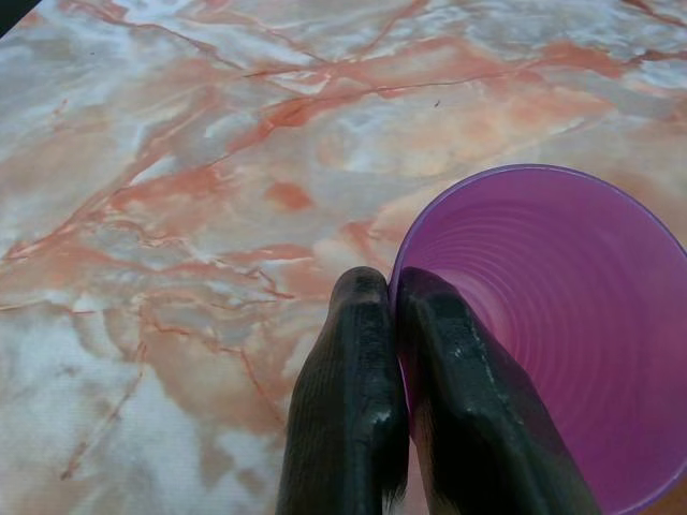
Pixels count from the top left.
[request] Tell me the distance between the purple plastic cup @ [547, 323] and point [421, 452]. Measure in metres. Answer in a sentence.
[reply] The vector from the purple plastic cup @ [547, 323] to point [421, 452] has a length of 0.096m.
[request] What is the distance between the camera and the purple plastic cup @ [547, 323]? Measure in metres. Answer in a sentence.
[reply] Looking through the camera, the purple plastic cup @ [547, 323] is about 0.147m away.
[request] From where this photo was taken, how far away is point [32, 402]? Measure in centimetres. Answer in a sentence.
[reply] Point [32, 402] lies at roughly 17.3cm from the camera.
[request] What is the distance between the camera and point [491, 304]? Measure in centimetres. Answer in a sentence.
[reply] Point [491, 304] is at a depth of 16.1cm.
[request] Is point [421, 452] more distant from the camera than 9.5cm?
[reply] no
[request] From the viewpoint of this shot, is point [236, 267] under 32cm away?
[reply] yes
